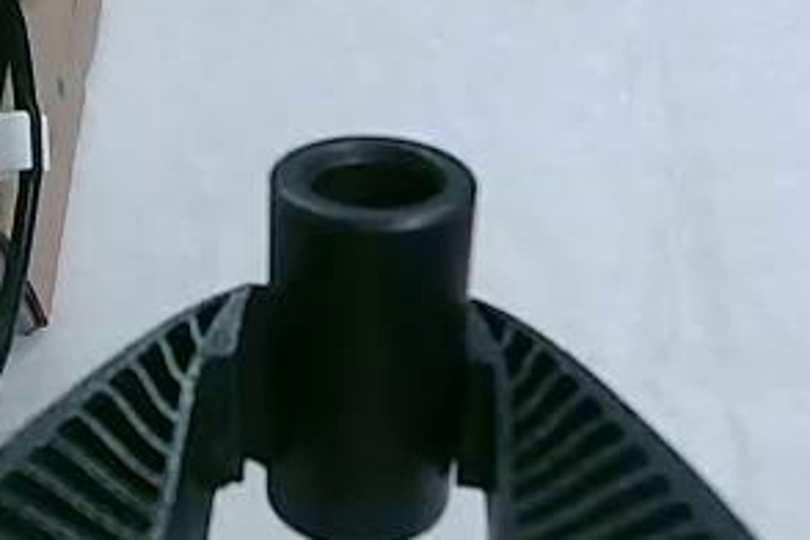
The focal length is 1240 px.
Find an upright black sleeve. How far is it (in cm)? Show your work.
Pixel: (370, 263)
Edges: (266, 338), (469, 348)
Apparent size = sqrt((469 - 266)^2 + (348 - 338)^2) = 203 px
Actual size ≈ 2.2 cm
Depth = focal length * actual size / apparent size = 1240 * 2.2 / 203 = 13.4 cm
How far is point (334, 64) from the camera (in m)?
0.32
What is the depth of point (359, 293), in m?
0.13
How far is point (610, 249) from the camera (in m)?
0.29
